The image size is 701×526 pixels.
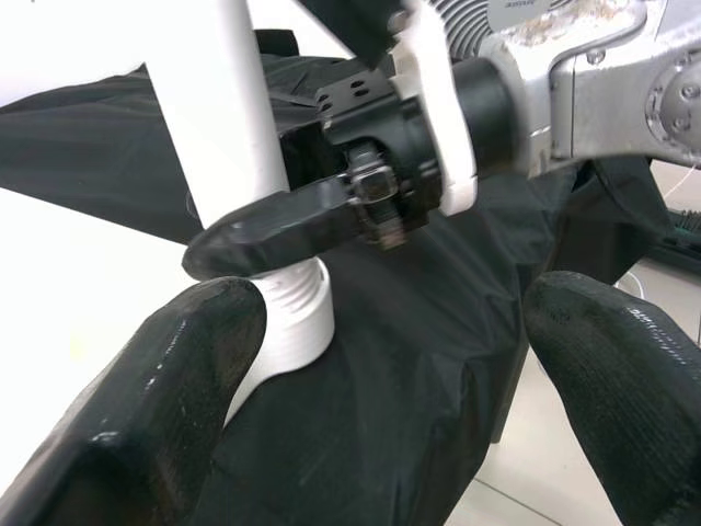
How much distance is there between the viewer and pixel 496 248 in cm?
26.3

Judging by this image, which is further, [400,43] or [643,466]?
[400,43]

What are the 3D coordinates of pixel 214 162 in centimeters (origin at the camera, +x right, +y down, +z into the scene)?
(-4.9, -3.4, 15.5)

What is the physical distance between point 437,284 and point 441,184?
9.4 centimetres

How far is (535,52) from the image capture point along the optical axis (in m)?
0.15

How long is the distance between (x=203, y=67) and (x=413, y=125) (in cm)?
7.0

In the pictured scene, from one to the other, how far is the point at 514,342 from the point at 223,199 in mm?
145

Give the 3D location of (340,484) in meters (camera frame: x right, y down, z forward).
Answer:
(-0.005, 0.082, 0.163)

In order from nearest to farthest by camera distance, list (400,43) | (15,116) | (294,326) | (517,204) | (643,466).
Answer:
(643,466) → (400,43) → (294,326) → (517,204) → (15,116)

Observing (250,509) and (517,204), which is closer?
(250,509)

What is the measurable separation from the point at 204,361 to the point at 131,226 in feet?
0.82

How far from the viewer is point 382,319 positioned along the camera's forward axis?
221 mm

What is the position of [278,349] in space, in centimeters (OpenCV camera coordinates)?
(-3.2, 3.8, 19.1)

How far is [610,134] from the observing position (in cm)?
15.5

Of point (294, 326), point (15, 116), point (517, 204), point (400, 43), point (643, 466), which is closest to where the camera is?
point (643, 466)

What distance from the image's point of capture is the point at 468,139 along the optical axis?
15.2 cm

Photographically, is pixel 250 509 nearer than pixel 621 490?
No

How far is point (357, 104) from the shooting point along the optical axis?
154mm

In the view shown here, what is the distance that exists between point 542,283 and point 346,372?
0.12 metres

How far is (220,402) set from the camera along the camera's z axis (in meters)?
0.08

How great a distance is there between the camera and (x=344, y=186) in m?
0.15

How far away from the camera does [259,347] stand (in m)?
0.10
